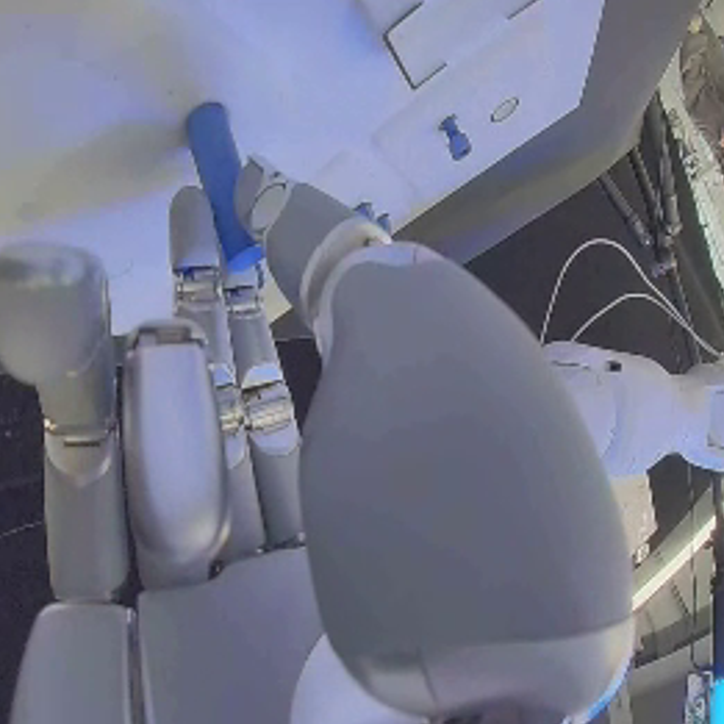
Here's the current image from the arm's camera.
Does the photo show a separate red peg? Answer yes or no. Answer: no
Find a small blue peg and give the pixel. Answer: (220, 176)
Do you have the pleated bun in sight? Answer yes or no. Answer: no
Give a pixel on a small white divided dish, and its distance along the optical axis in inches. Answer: no small white divided dish in this image
